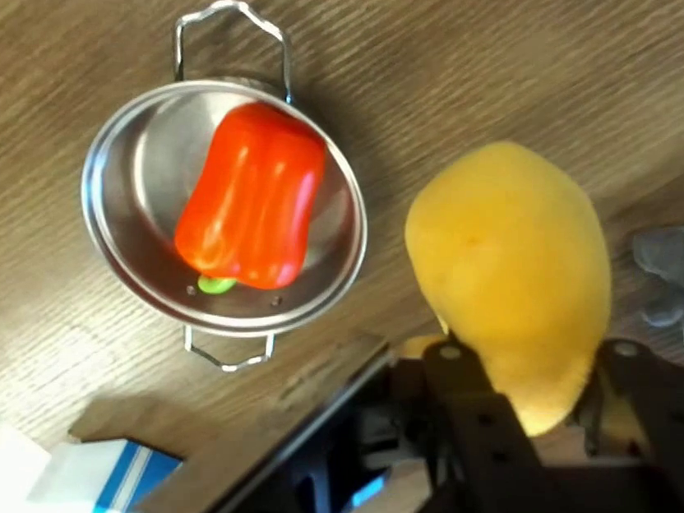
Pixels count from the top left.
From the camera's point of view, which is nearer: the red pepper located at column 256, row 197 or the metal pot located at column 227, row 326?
The red pepper is closer to the camera.

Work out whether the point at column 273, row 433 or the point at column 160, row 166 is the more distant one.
Farther: the point at column 160, row 166

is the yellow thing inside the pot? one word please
no

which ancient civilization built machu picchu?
the inca

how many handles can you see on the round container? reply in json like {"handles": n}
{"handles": 2}

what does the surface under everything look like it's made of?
it looks like wood, or something with a wood-grain finish.

